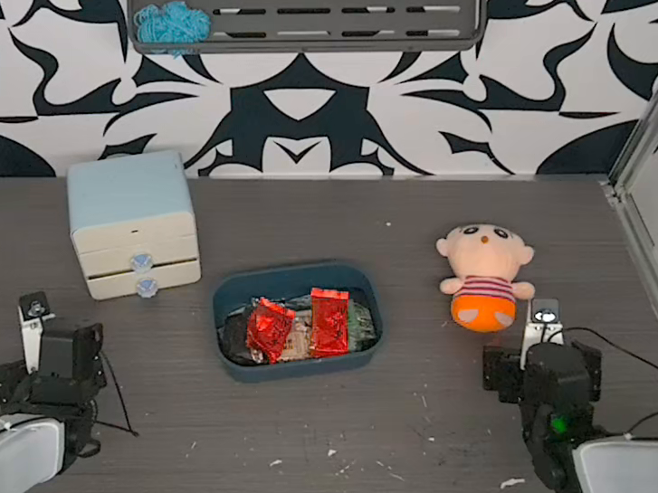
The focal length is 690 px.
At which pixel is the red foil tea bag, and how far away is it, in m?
(270, 326), 0.946 m
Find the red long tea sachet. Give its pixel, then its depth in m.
(329, 309), 0.993 m
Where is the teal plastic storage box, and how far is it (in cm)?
(234, 289), 101.2 cm
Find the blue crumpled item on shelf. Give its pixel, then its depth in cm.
(176, 24), 92.0 cm
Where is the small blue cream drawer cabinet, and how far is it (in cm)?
(131, 222), 96.7 cm
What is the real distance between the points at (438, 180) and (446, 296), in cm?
29.5
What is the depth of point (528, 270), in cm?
104.3
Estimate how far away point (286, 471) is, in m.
0.898
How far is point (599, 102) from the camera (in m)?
1.138
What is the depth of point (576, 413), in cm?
72.7
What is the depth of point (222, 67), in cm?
109.4
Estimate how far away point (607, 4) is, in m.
1.010
